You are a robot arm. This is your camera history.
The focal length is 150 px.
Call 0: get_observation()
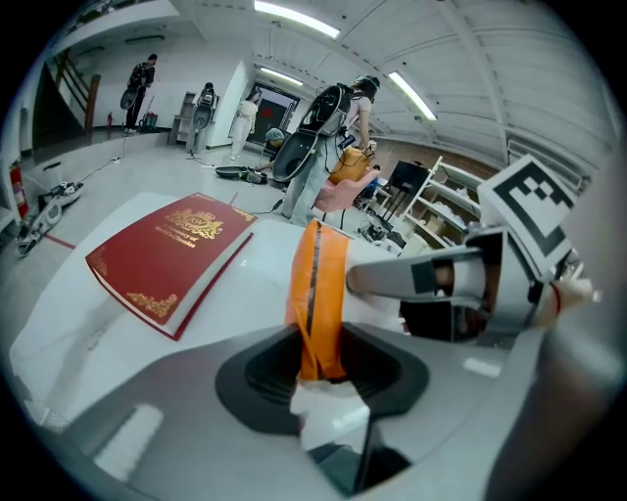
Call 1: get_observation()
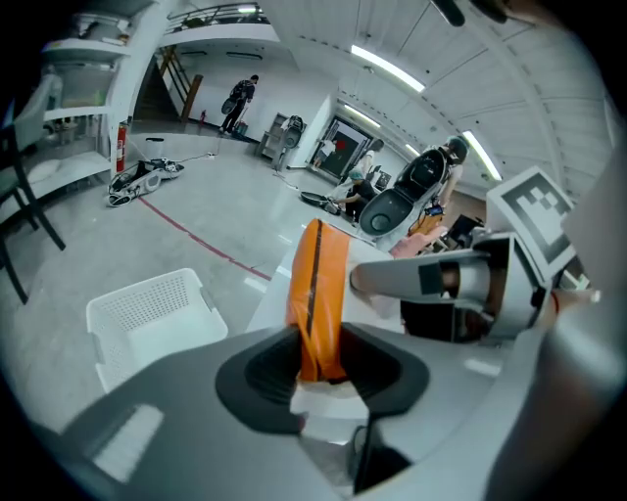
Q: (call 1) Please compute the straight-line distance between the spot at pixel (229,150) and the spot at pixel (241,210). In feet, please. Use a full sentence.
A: distance from the spot at pixel (229,150) to the spot at pixel (241,210) is roughly 7.5 feet
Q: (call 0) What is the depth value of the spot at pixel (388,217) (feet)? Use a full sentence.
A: The range from the camera to the spot at pixel (388,217) is 11.9 feet.
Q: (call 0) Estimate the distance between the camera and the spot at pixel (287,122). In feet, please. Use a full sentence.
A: Along the camera's viewing axis, the spot at pixel (287,122) is 15.2 feet out.
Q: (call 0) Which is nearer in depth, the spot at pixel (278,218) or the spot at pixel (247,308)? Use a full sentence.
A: Of the spot at pixel (278,218) and the spot at pixel (247,308), nearest the camera position is the spot at pixel (247,308).
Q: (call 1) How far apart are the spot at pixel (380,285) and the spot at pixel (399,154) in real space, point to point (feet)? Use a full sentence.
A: From the spot at pixel (380,285) to the spot at pixel (399,154) it is 21.1 feet.
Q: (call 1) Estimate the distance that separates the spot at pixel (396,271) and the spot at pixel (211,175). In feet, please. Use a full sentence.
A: The Euclidean distance from the spot at pixel (396,271) to the spot at pixel (211,175) measures 6.5 feet.
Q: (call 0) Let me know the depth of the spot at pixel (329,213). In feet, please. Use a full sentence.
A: The distance between the camera and the spot at pixel (329,213) comes out to 7.4 feet.
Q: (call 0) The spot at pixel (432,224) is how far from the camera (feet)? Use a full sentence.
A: From where the picture was taken, the spot at pixel (432,224) is about 7.4 feet away.
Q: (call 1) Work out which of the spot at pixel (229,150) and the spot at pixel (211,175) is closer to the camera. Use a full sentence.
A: Of the spot at pixel (229,150) and the spot at pixel (211,175), nearest the camera position is the spot at pixel (211,175).
